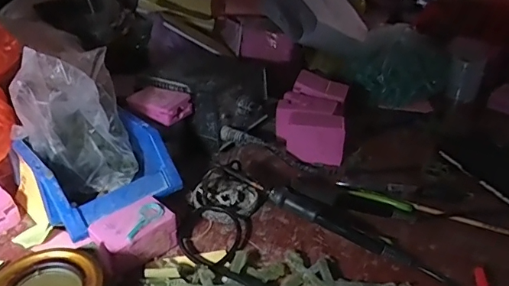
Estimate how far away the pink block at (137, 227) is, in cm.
42.1
